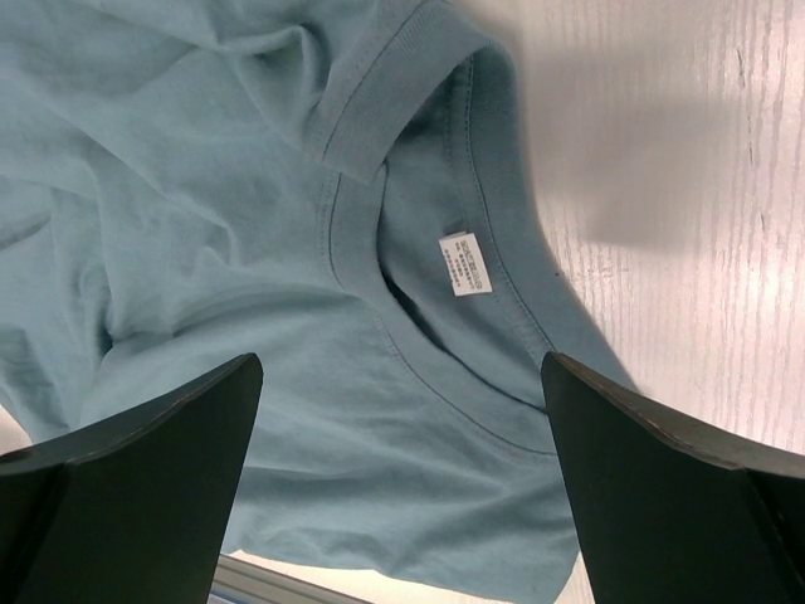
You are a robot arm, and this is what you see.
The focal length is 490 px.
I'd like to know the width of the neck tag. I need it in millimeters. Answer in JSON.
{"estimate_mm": 16}
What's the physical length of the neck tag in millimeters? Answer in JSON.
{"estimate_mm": 26}
